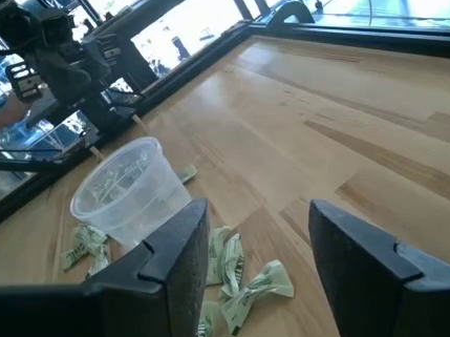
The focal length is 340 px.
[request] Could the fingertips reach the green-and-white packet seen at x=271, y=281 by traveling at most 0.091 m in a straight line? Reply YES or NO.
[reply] NO
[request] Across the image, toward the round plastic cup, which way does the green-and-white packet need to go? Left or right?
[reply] left
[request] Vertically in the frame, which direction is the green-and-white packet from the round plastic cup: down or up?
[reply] down
